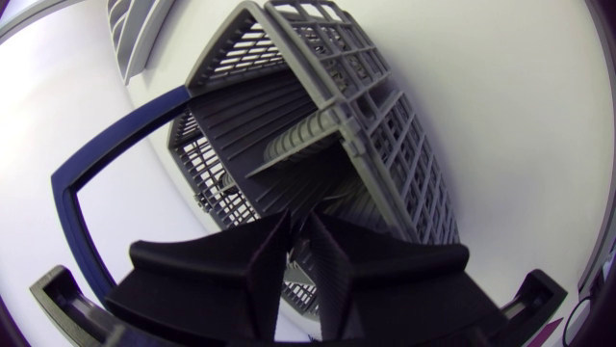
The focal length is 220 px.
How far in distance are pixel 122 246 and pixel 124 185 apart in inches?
7.10

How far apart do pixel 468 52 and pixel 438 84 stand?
3.8cm

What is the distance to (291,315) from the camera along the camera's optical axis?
0.628 meters

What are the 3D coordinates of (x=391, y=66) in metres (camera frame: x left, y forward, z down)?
(-0.073, 0.152, -0.072)

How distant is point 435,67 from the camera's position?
5.19 inches

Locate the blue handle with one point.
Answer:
(98, 152)

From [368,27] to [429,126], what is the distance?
0.095 m

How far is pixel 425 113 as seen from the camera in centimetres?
15.3

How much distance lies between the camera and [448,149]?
0.154 m

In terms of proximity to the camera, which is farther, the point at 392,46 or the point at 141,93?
the point at 141,93

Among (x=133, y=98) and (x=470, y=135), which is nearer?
(x=470, y=135)

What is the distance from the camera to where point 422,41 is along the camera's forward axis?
0.128 meters

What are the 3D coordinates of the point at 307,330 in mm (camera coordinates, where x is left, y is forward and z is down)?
(-33, 653, 670)

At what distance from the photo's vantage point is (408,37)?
0.132 metres

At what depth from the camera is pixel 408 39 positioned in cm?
13.3

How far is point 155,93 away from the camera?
1.318 feet

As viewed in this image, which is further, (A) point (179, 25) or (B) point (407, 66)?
(A) point (179, 25)

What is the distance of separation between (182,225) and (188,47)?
20.52 inches
